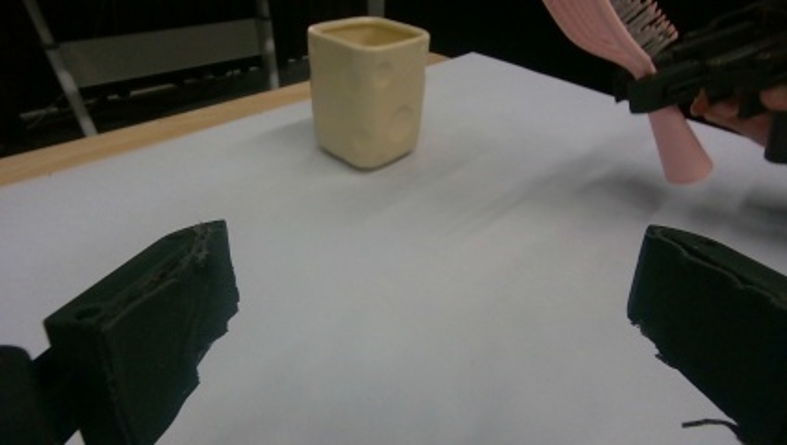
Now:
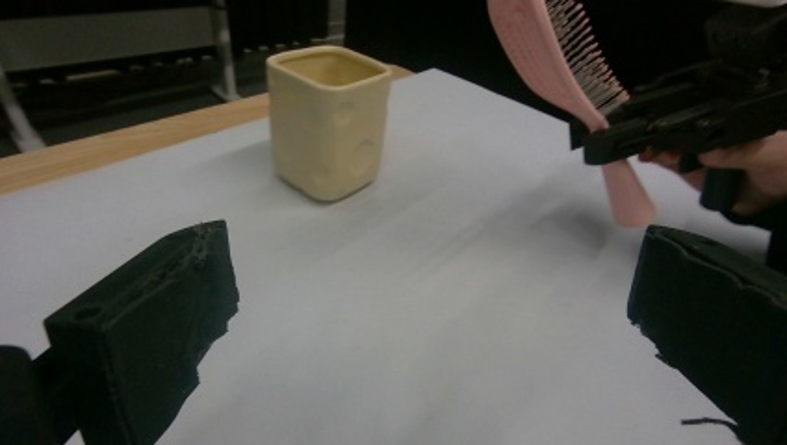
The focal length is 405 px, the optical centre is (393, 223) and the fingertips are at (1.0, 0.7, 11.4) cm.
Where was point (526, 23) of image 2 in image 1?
out of view
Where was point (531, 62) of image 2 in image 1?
[572, 8]
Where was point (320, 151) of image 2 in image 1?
[359, 115]
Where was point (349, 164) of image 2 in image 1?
[389, 128]
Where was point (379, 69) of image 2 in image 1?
[416, 33]
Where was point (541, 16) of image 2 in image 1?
out of view
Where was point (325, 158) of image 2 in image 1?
[365, 122]
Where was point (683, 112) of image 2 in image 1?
[741, 48]
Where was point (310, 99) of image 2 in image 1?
[349, 61]
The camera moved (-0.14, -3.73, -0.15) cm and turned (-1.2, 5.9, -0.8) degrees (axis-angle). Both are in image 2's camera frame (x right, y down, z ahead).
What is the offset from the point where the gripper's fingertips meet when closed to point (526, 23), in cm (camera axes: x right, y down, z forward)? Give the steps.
Match in image 1: out of view, so can't triangulate
Depth by eye ≈ 23.5 cm
Right of the camera = (x − centre x) × depth / focal length = (526 − 393) × 23.5 / 405 = 7.7 cm
Down from the camera = (y − centre y) × depth / focal length = (23 − 223) × 23.5 / 405 = -11.6 cm
From the fingertips = (right, down, depth) − fingertips = (7.7, -11.6, 23.5) − (1.0, 0.7, 11.4) = (6.7, -12.3, 12.1) cm
Would closing now pinch that exact spot? no
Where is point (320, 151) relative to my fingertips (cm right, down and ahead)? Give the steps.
Match in image 1: (359, 115)
Lens distortion: small
With the camera's turn undone = (359, 115) rotated by (1.2, -5.9, 0.8) degrees = (318, 104)
Disparity in y = 104 − 151 = -47 px
Pixels from centre = 104 − 223 = -119 px
Depth = (focal length × move down − pixels from centre × move ahead) / disparity = (405 × (-3.73) − (-119) × (-0.15)) / (-47) = (-1510.65 − 17.85) / (-47) = -1528.5 / (-47) = 32.5 cm
Right of the camera = (x − centre x) × depth / focal length = (320 − 393) × 32.5 / 405 = -5.9 cm
Down from the camera = (y − centre y) × depth / focal length = (151 − 223) × 32.5 / 405 = -5.8 cm
From the fingertips = (right, down, depth) − fingertips = (-5.9, -5.8, 32.5) − (1.0, 0.7, 11.4) = (-6.9, -6.5, 21.1) cm
Would closing now pinch that exact spot? no
